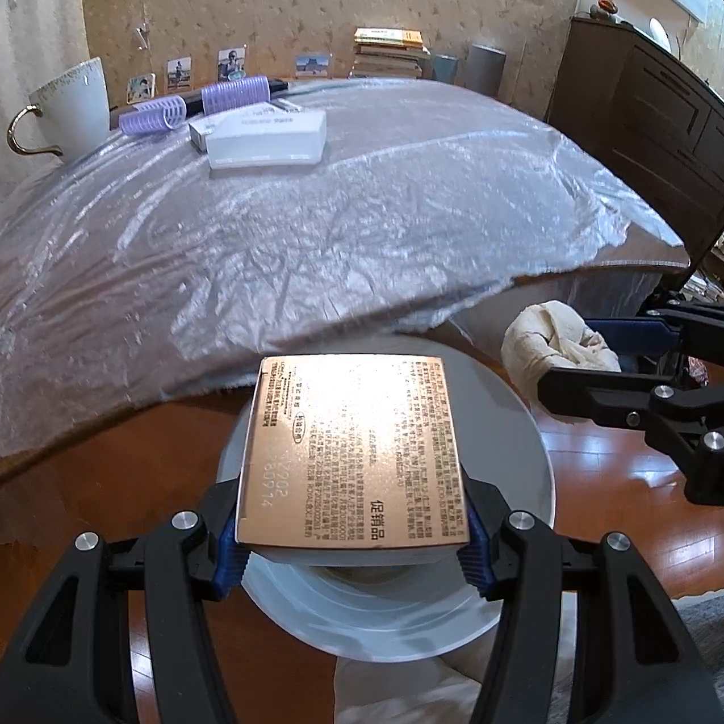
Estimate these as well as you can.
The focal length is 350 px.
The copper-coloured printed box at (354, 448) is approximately 5 centimeters in width.
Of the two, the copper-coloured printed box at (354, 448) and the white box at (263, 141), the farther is the white box.
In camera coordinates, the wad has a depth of 13 centimeters.
